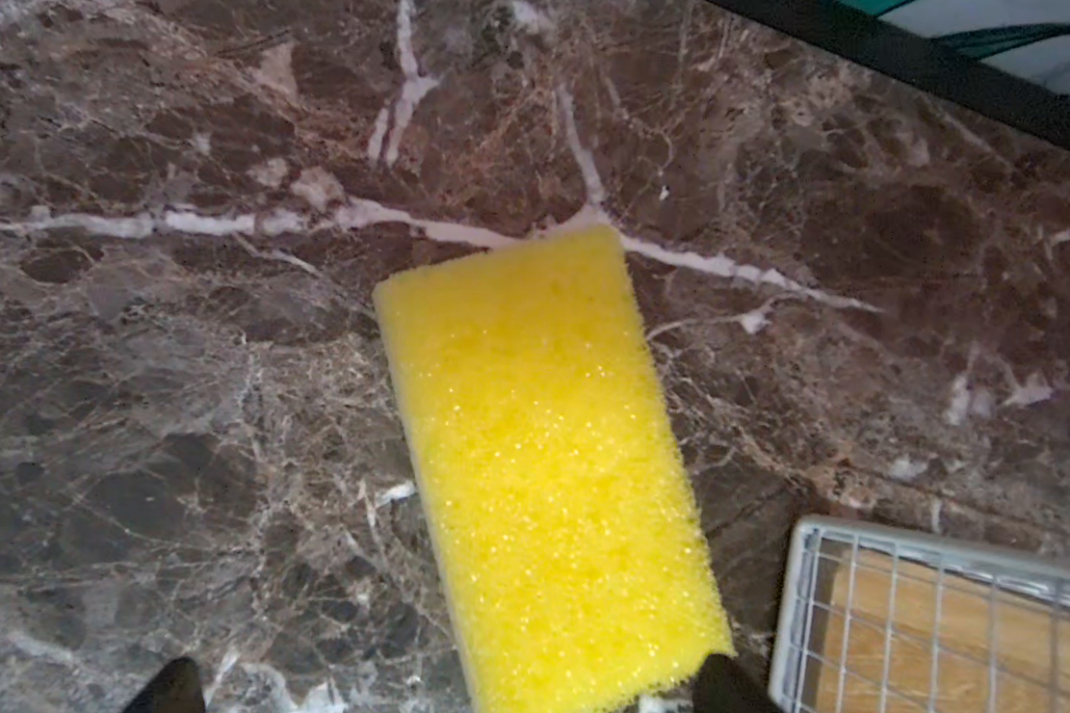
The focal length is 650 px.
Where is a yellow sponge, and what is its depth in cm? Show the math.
Location: (573, 559)
Opposite edges: (427, 520), (677, 452)
Size in the image = √((677 − 427)² + (520 − 452)²) = 259 px
Actual size ≈ 6.9 cm
Distance = focal length × actual size / size in the image = 650 × 6.9 / 259 = 17.3 cm
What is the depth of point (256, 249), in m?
0.183
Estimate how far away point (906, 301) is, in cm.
21.7
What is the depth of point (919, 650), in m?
0.188
